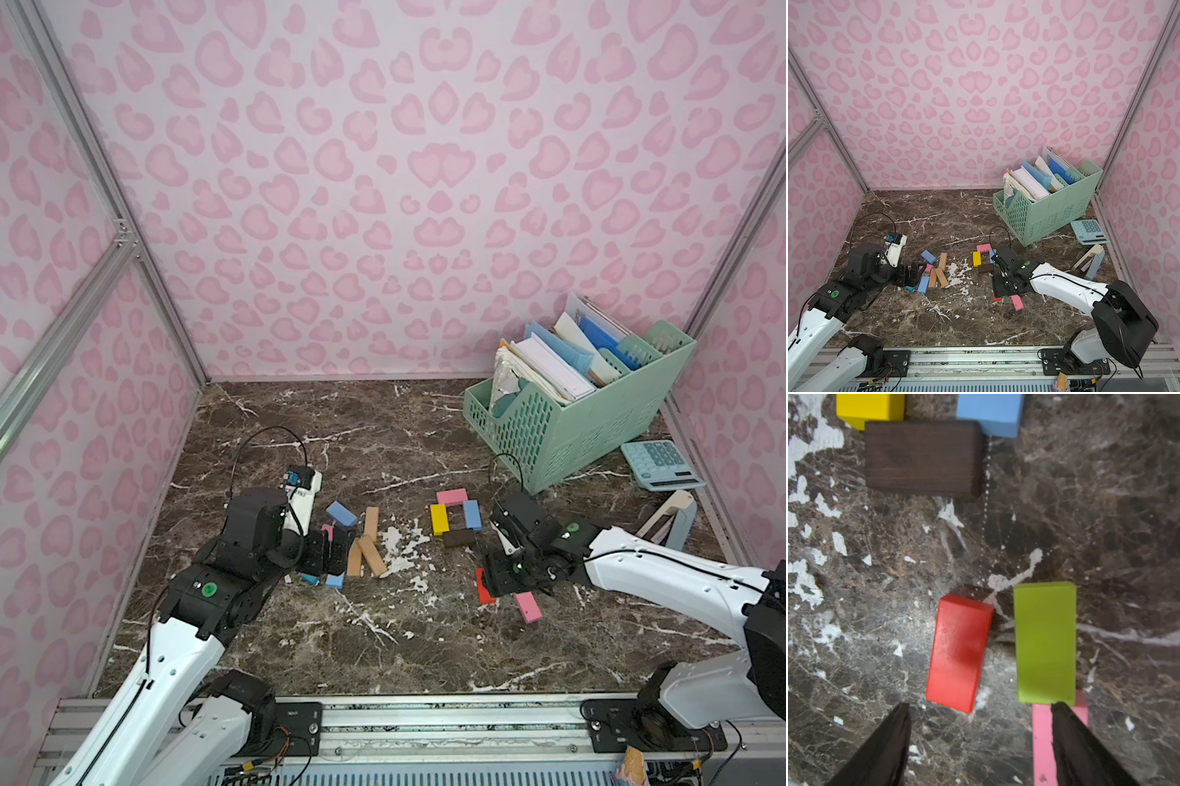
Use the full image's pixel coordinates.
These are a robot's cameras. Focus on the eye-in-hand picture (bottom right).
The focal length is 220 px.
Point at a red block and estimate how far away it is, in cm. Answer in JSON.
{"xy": [958, 652], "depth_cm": 12.2}
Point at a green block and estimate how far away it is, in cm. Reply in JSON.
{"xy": [1045, 642], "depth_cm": 11.2}
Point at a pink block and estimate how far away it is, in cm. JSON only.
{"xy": [1042, 744], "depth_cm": 12.5}
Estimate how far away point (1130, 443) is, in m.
0.103
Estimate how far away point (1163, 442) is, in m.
0.100
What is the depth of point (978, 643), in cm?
11.9
